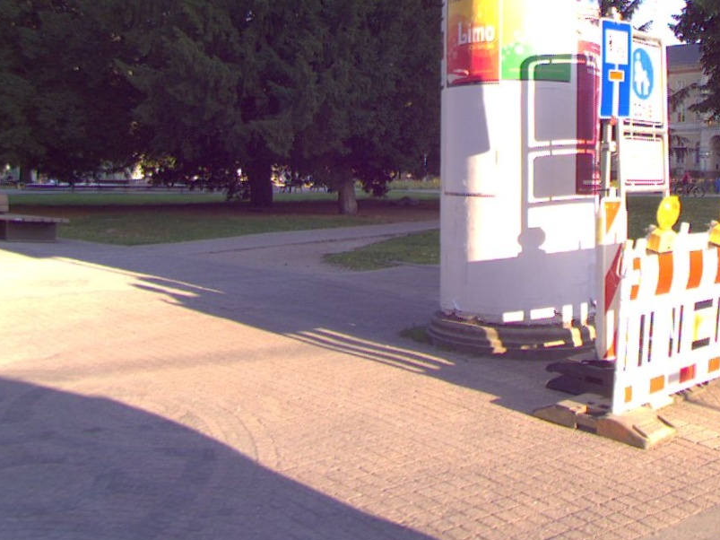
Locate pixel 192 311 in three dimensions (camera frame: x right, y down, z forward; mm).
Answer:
(-1574, 370, 8587)

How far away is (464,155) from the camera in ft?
23.6

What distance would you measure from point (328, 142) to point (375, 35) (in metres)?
2.97

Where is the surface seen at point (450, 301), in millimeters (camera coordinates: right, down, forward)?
(763, 249, 7486)

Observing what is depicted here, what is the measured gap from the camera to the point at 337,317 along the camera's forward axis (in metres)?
8.33

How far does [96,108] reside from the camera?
88.0ft

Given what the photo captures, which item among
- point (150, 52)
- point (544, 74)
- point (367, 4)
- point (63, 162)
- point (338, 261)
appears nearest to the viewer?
point (544, 74)

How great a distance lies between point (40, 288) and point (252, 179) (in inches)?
940

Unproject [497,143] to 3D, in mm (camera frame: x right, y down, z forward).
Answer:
(1095, -961, 6984)

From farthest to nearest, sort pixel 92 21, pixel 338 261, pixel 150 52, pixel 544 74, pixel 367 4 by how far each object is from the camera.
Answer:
1. pixel 92 21
2. pixel 150 52
3. pixel 367 4
4. pixel 338 261
5. pixel 544 74

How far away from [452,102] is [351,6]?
1354 centimetres

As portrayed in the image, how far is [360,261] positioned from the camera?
1300cm

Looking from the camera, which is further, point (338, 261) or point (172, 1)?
point (172, 1)

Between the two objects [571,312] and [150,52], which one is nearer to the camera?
[571,312]

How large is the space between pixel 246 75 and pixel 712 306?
13.6 meters

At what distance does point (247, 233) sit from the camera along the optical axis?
56.5ft

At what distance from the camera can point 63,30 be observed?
24.9 m

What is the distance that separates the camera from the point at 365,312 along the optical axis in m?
8.57

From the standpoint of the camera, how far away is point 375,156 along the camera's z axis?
24.1 meters

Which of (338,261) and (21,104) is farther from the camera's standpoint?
(21,104)

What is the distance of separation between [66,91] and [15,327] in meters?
19.8

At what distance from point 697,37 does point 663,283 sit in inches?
919

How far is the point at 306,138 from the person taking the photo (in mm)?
20347
